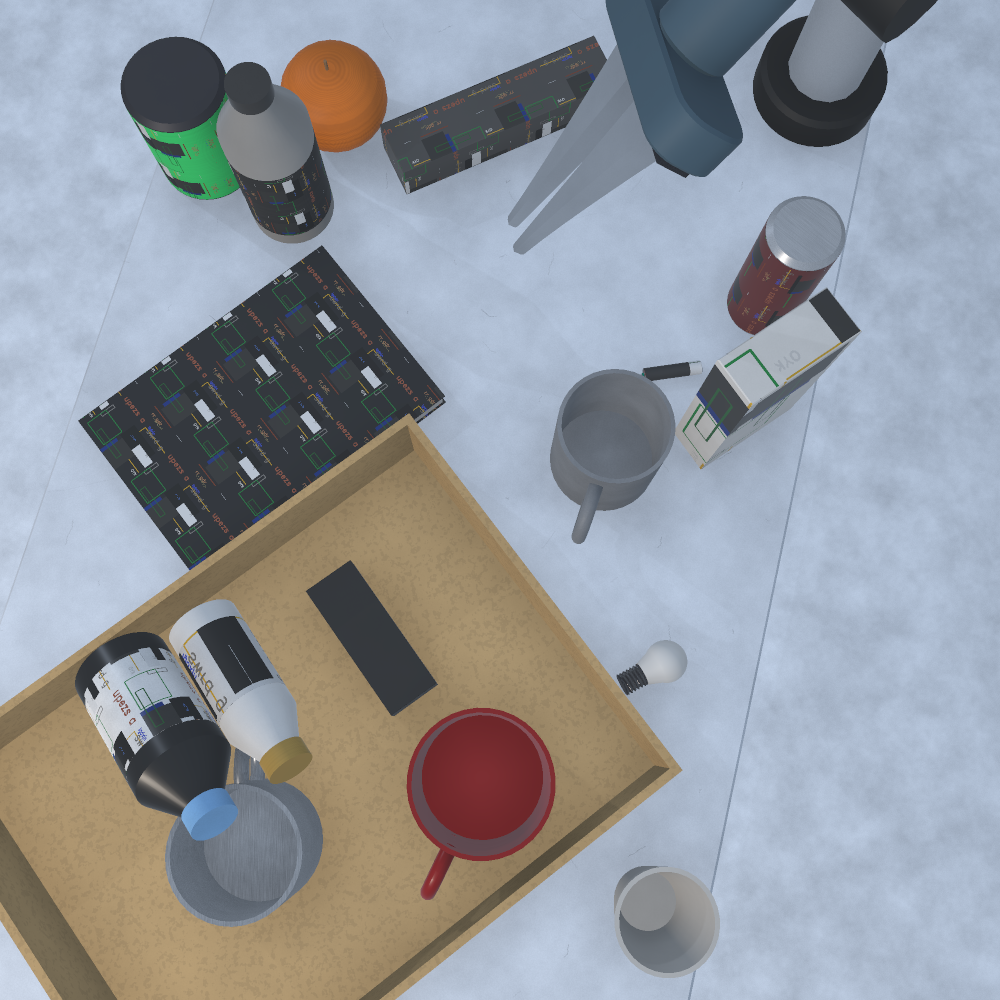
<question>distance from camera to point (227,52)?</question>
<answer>approximately 91.7 cm</answer>
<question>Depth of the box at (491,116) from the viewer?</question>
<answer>approximately 86.7 cm</answer>
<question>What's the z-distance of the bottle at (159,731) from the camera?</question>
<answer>approximately 67.2 cm</answer>
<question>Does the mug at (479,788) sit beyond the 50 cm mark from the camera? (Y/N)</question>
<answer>Y</answer>
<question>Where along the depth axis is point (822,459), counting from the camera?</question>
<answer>approximately 149.7 cm</answer>
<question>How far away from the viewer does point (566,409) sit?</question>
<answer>approximately 78.8 cm</answer>
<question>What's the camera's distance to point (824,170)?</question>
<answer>approximately 90.0 cm</answer>
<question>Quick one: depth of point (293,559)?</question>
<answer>approximately 83.1 cm</answer>
